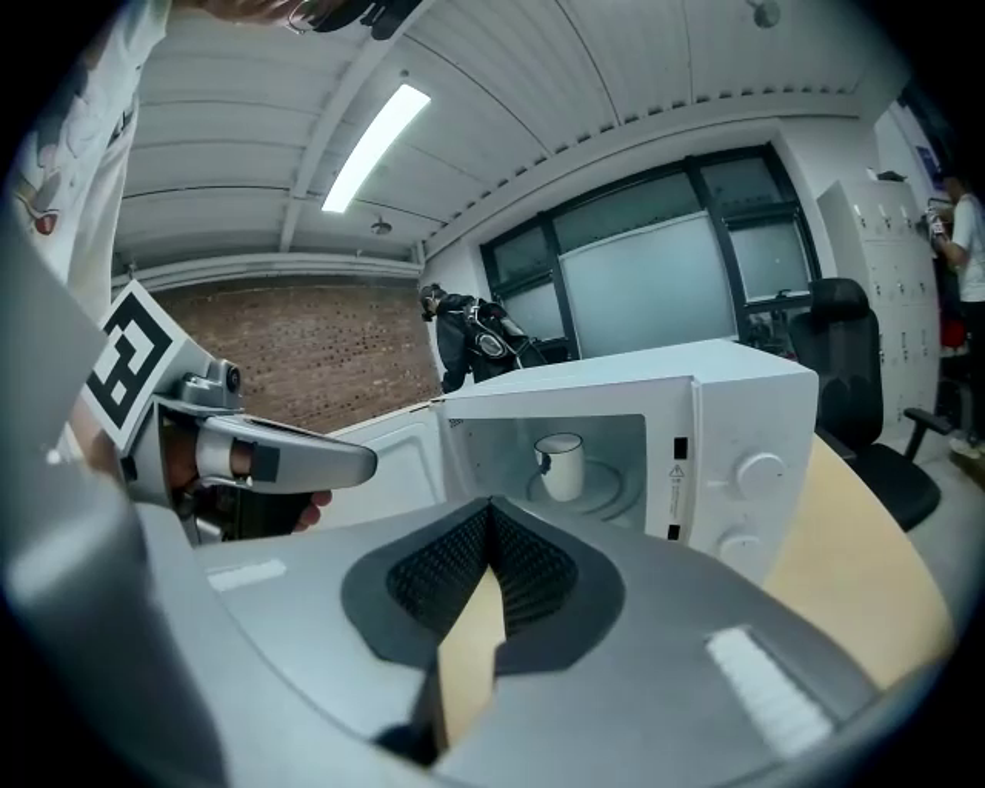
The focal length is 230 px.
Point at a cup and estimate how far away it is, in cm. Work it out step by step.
Position in the image: (557, 465)
Endpoints: (540, 467), (584, 467)
Span in pixels = 584 − 540 = 44 px
True span ≈ 6.7 cm
Distance = focal length × true span ÷ span in pixels = 230 × 6.7 ÷ 44 = 35.0 cm
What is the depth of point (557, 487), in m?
0.342
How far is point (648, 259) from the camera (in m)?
1.807
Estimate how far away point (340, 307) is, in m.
2.464
